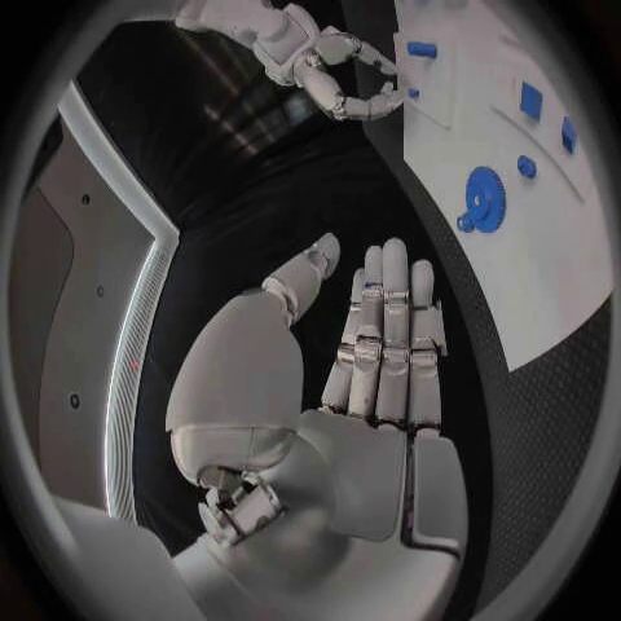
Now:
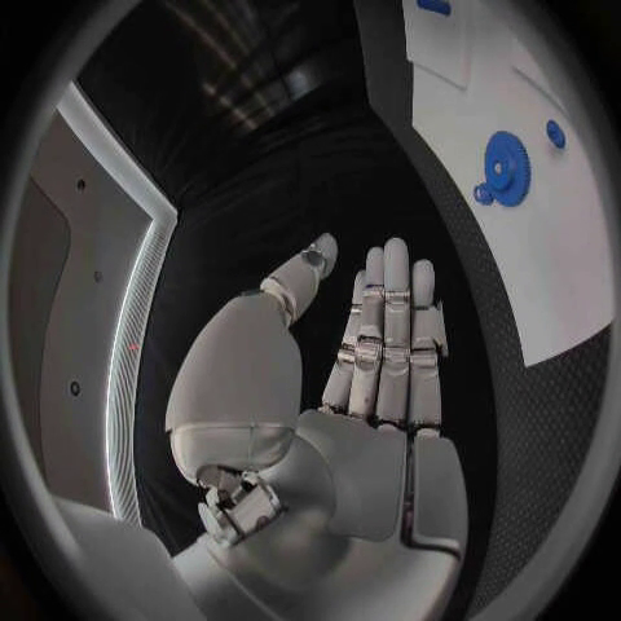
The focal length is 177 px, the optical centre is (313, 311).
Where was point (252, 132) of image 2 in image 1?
[254, 157]
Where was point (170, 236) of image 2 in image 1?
[171, 256]
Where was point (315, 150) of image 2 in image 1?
[313, 176]
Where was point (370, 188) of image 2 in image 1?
[366, 212]
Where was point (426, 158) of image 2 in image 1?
[416, 188]
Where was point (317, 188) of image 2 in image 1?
[316, 213]
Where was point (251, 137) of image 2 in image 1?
[252, 162]
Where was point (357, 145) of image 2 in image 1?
[353, 171]
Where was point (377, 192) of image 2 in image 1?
[372, 216]
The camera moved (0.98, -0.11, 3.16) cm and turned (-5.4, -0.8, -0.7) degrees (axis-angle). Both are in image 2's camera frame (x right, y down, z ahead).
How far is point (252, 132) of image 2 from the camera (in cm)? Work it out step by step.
In image 1: (254, 157)
Lens distortion: too large to triangulate
Depth by eye ≈ 93.8 cm
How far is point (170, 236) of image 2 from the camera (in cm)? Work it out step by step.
In image 1: (171, 256)
Lens distortion: too large to triangulate
Depth by eye ≈ 121.1 cm
